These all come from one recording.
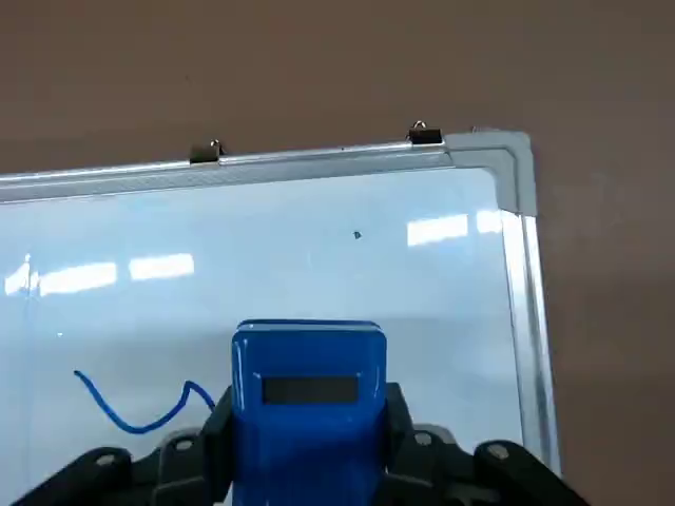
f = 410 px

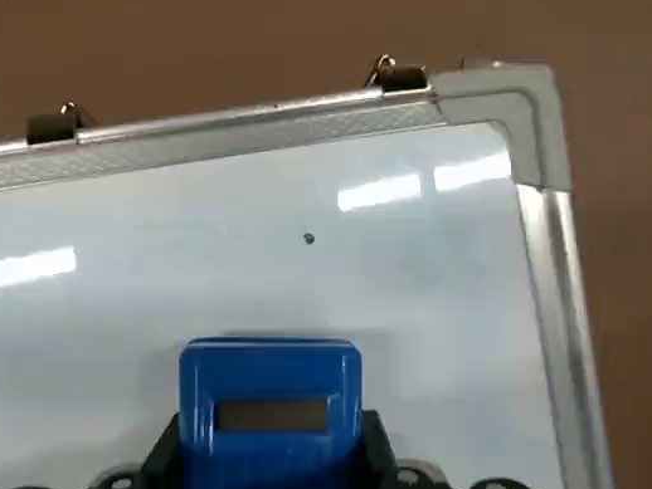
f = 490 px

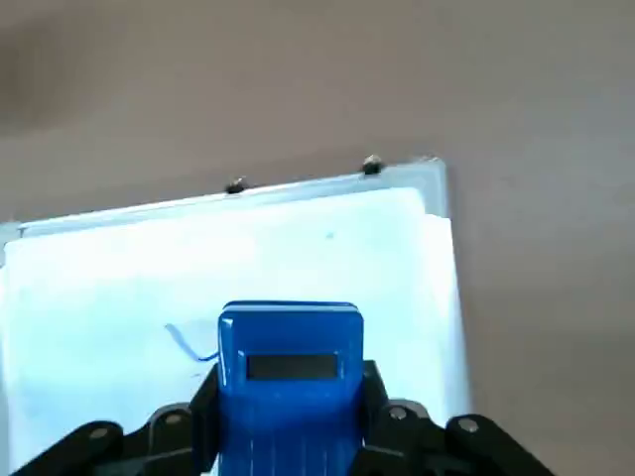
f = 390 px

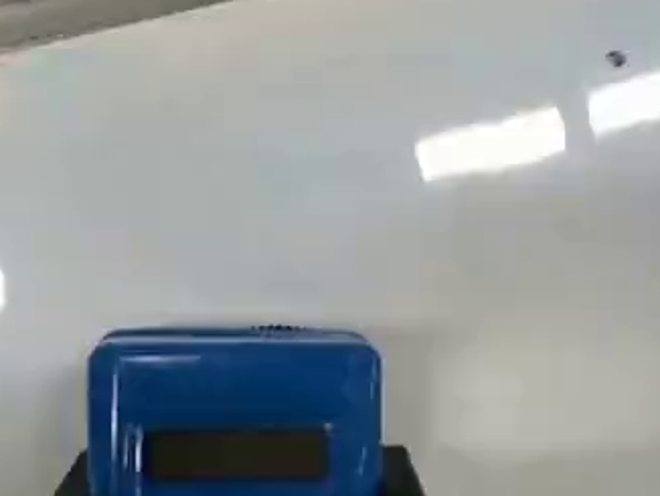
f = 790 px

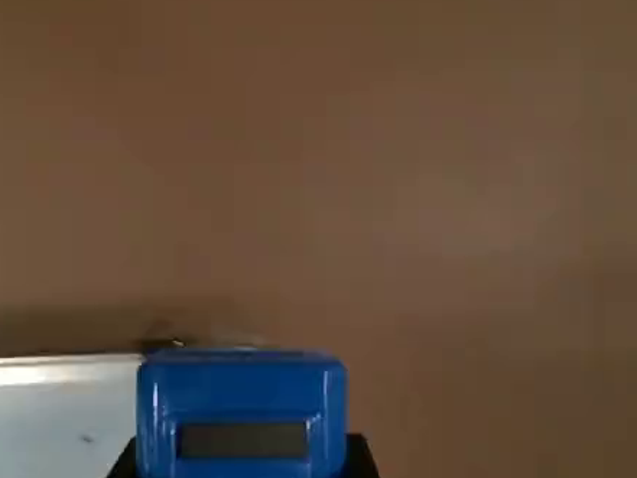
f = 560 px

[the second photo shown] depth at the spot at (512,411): 0.176 meters.
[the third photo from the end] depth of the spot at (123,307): 0.351 meters.
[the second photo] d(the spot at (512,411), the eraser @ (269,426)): 0.096 meters.
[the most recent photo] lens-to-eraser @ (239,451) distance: 0.128 meters.
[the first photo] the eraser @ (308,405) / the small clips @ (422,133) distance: 0.152 meters.
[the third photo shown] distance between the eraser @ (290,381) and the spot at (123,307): 0.279 meters.
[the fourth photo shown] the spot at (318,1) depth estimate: 0.171 meters.
